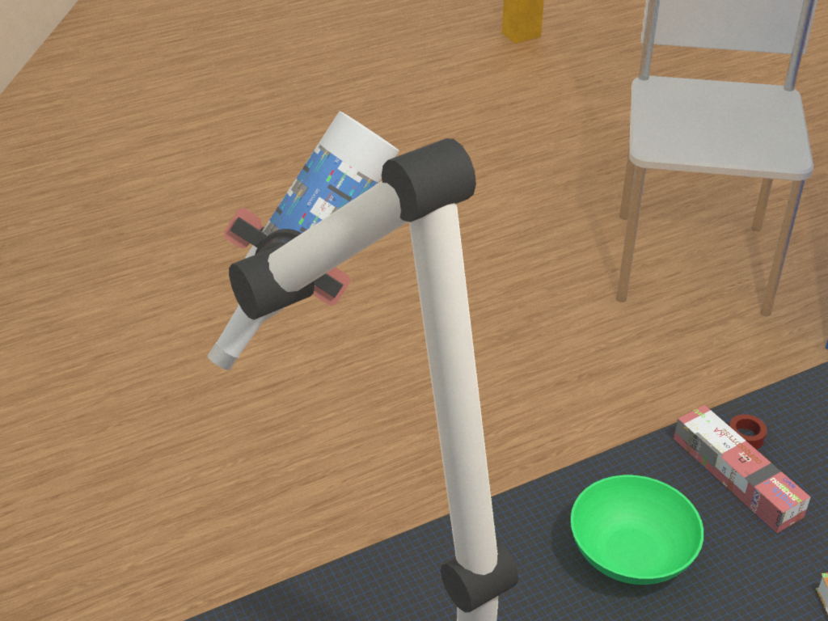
(1) camera to the point at [227, 546] distance pls
Solution: About 2.55 metres
(2) Is the box located at [741, 468] or is the point at [502, 94] the farther one from the camera?
Solution: The point at [502, 94]
(3) I'm trying to tell which is farther from the camera, the point at [657, 572] or the point at [289, 264].
Solution: The point at [657, 572]
(4) is the bowl located at [636, 529] further away than 0.69 metres from cam
Answer yes or no.
Solution: Yes
(5) Between the point at [195, 31] and the point at [662, 524], which is nearer the lens?
Solution: The point at [662, 524]
(6) From the point at [502, 94], how far is the bowl located at [636, 529]?
Solution: About 2.76 metres
